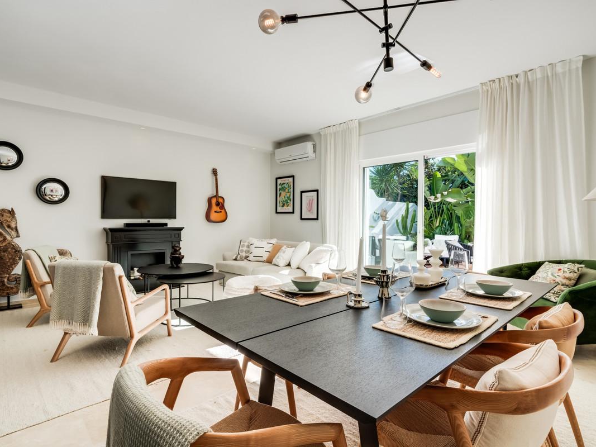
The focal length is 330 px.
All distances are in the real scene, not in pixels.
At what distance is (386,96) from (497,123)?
1260 millimetres

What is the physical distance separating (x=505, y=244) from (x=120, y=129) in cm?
523

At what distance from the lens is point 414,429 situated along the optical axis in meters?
1.07

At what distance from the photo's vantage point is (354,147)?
5.07 meters

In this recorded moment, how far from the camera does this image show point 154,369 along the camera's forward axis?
993 millimetres

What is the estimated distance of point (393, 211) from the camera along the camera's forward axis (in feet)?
15.9

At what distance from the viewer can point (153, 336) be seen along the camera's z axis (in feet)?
9.85

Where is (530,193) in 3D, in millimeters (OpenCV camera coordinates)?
(2397, -308, 3401)

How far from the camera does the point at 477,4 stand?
231 cm

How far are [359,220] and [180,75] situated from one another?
10.3 ft

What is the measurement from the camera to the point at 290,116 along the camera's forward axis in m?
4.85

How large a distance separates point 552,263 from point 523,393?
9.60 feet

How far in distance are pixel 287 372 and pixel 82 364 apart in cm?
233

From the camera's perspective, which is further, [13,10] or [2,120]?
[2,120]

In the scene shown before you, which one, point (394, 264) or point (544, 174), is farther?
point (544, 174)

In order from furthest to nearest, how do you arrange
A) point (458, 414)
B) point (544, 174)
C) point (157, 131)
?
point (157, 131)
point (544, 174)
point (458, 414)

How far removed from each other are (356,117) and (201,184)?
9.24ft

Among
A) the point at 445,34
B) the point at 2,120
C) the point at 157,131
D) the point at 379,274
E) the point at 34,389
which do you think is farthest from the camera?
the point at 157,131

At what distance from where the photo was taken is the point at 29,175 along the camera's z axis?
4144 millimetres

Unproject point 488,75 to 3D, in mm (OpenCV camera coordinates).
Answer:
(2026, -1573, 3516)

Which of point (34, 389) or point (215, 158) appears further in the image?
point (215, 158)

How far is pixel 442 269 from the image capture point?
199 cm

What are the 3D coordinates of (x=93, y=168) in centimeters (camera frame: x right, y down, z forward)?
(-286, -77, 459)
